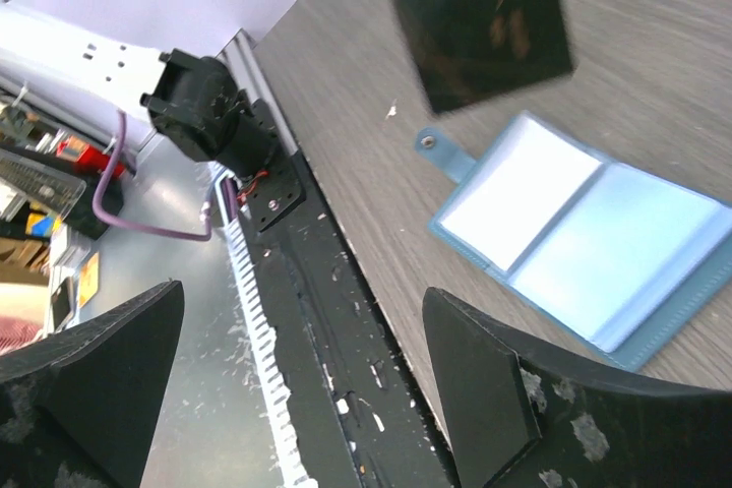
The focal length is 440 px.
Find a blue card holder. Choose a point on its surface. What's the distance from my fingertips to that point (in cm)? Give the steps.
Where the fingertips would meet: at (298, 295), depth ≈ 14.9 cm
Blue card holder: at (605, 243), depth ≈ 24.9 cm
Forward = object depth − fingertip depth = 24.9 − 14.9 = 10.0 cm
Right of the fingertips ≈ 17.4 cm
Down from the fingertips ≈ -1.8 cm
Total distance = √(forward² + right² + down²) = √(10.0² + 17.4² + (-1.8)²) = 20.1 cm
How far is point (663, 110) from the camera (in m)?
0.269
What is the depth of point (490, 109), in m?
0.350
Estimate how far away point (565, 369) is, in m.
0.077
